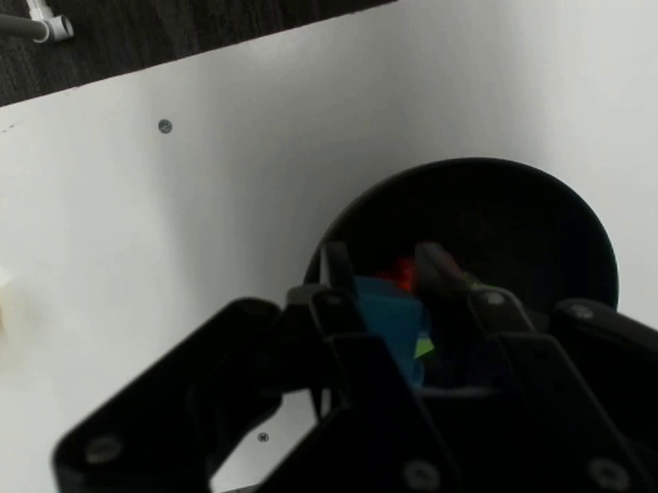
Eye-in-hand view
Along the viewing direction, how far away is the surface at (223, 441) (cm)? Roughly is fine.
Its depth is about 10 centimeters.
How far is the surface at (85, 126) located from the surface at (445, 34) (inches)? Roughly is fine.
~8 inches
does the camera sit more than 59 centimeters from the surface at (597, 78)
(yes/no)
no
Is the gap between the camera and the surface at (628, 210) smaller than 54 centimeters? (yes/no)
yes
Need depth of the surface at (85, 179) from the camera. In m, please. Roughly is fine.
About 0.29 meters from the camera.
